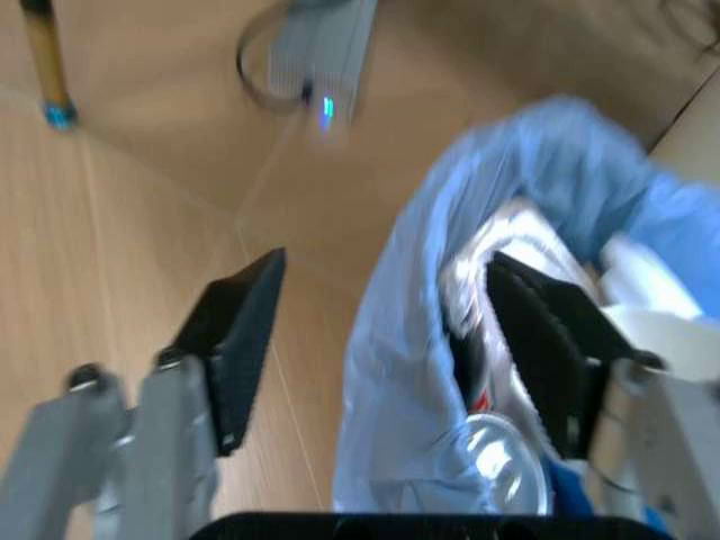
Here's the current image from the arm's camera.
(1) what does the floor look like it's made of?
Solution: it looks like wood or a wood-look material.
(2) Could you estimate how far the puffy light-blue bag at (x=540, y=169) is from the camera?
Solution: 22.9 centimeters.
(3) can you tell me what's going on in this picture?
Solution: a gripper with black fingers is held over a bin lined with a blue plastic bag with trash in it, on a light brown floor with a grey device nearby.
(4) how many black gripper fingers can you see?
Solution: two of them
